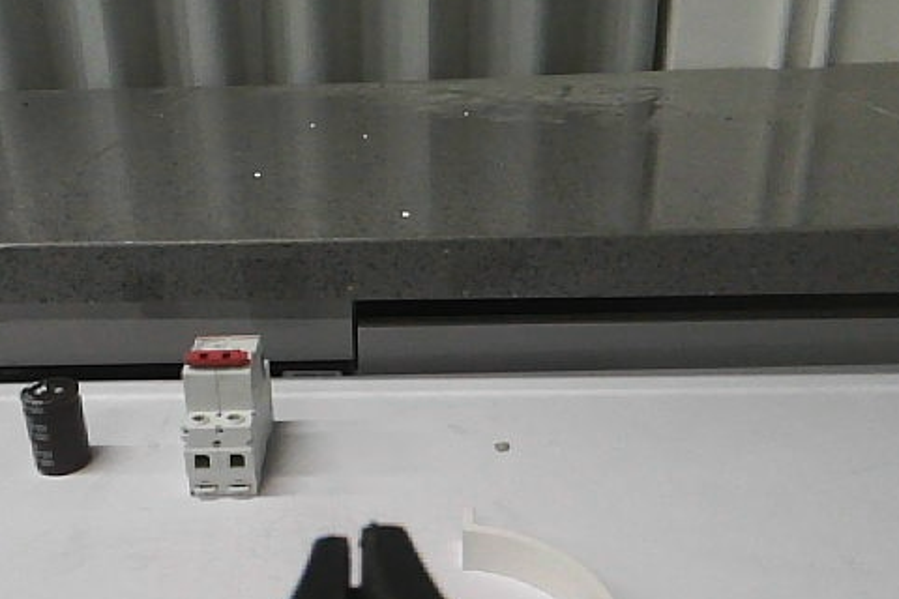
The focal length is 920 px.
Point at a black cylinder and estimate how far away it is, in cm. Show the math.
Pixel: (51, 401)
Opposite edges: (47, 378), (65, 474)
Apparent size = √((65 − 47)² + (474 − 378)²) = 98 px
Actual size ≈ 5.3 cm
Distance from the camera = focal length × actual size / apparent size = 920 × 5.3 / 98 = 49.8 cm
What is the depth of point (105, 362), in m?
0.60
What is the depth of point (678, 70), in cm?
110.9
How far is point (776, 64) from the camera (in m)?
1.11
